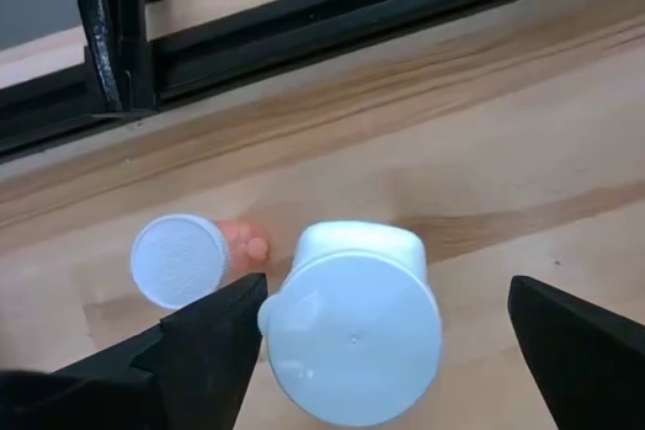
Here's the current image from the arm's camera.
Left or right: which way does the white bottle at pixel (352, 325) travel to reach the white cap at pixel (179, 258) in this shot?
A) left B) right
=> A
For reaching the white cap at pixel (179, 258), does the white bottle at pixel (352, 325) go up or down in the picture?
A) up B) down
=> A
